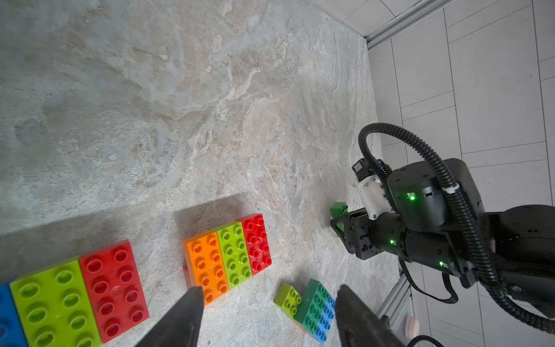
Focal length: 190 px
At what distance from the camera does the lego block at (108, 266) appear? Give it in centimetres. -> Close to 14.9 centimetres.
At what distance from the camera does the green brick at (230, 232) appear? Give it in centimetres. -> Close to 21.4 centimetres.
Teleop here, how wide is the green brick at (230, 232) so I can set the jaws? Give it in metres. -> About 0.028 metres across.
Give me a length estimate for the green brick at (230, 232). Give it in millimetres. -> My estimate is 65 millimetres.
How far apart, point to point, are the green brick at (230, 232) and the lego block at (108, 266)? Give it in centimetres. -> About 10.4 centimetres, straight-line.
